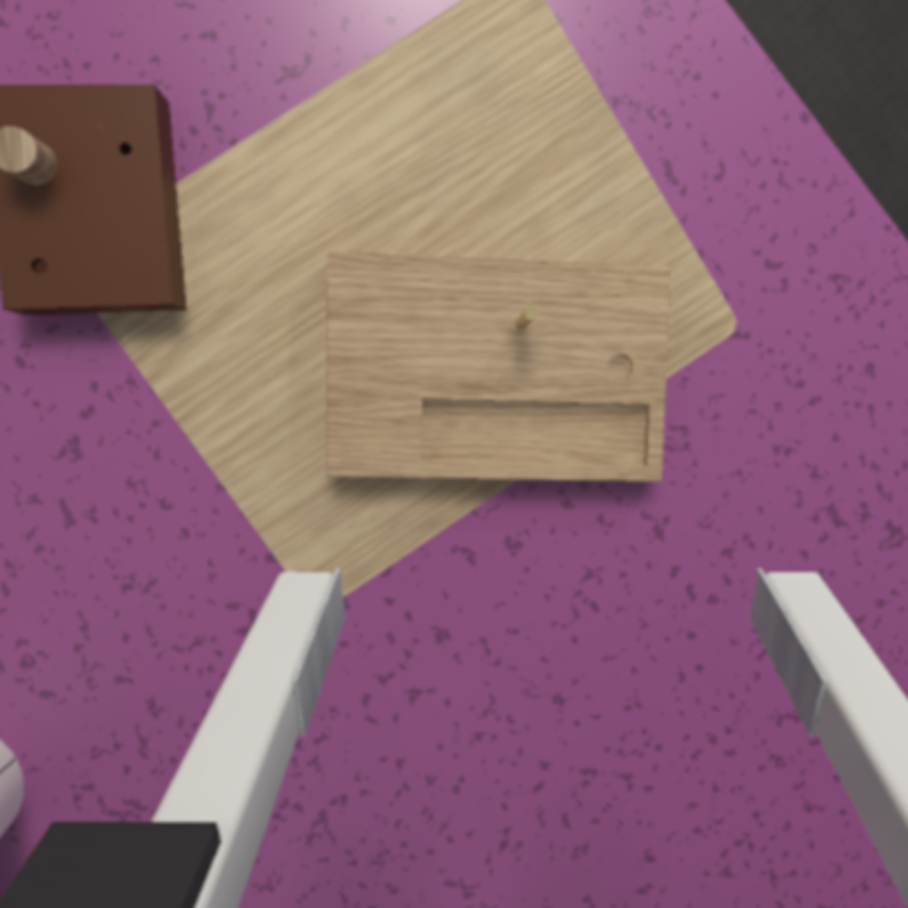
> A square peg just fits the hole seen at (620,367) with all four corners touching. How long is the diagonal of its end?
1.5 cm.
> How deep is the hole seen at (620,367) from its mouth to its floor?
0.3 cm.
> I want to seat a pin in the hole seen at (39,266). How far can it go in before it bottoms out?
0.4 cm.
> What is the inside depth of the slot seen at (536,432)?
0.6 cm.
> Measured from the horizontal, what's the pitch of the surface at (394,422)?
0°.
